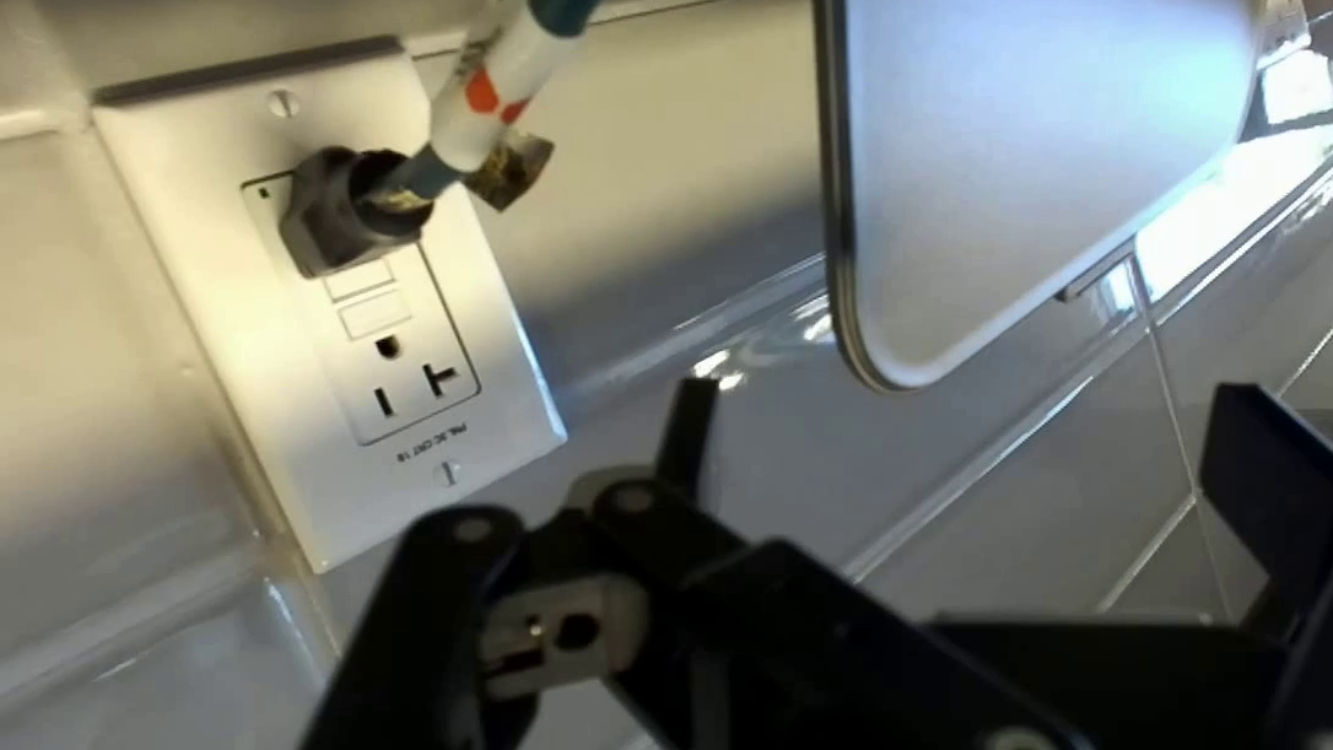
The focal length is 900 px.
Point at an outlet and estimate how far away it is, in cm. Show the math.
Position in the image: (372, 359)
Edges: (203, 342), (474, 214)
Apparent span = sqrt((474 - 203)^2 + (342 - 214)^2) = 300 px
Actual span ≈ 6.4 cm
Depth = focal length * actual span / apparent span = 900 * 6.4 / 300 = 19.2 cm
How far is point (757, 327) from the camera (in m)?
0.30
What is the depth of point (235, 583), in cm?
19.0
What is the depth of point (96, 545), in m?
0.18
